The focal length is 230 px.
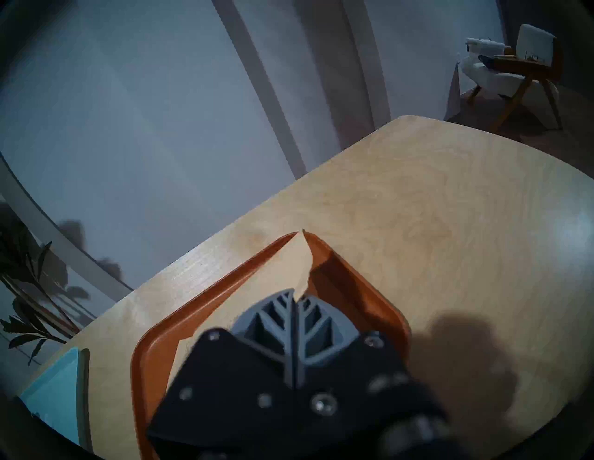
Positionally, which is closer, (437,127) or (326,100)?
(437,127)

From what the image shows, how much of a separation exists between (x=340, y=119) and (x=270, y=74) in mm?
575

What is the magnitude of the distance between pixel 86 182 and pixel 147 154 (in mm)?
358

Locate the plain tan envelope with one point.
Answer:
(283, 269)

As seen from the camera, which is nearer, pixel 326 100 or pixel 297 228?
pixel 297 228

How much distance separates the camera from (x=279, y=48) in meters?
1.144

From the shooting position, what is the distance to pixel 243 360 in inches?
2.57

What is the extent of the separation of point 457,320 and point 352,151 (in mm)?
284

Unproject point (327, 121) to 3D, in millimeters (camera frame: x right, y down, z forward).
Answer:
(225, -731, 1490)

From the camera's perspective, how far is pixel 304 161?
5.110 ft

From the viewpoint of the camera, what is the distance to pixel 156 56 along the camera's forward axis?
79.1 centimetres

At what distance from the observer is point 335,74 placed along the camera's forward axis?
4.437 feet

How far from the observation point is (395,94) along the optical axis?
137.6 cm

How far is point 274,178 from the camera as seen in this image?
4.309 ft

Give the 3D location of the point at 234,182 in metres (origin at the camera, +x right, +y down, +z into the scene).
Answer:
(-0.325, -0.256, 1.224)

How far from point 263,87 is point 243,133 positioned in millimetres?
344

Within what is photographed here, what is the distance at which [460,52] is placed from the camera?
1.674m

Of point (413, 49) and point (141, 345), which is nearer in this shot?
point (141, 345)
